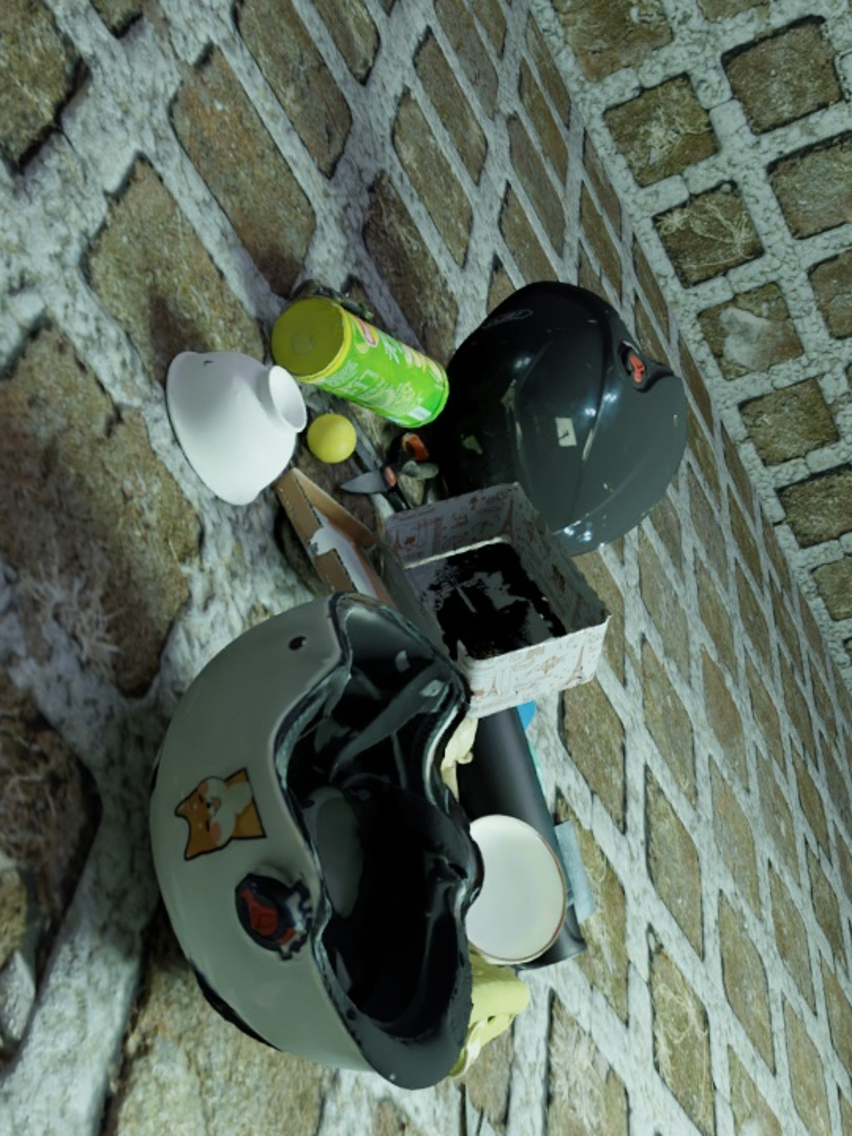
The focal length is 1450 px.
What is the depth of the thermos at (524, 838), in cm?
124.0
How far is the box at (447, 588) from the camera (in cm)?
115.2
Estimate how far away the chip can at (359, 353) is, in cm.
127.1
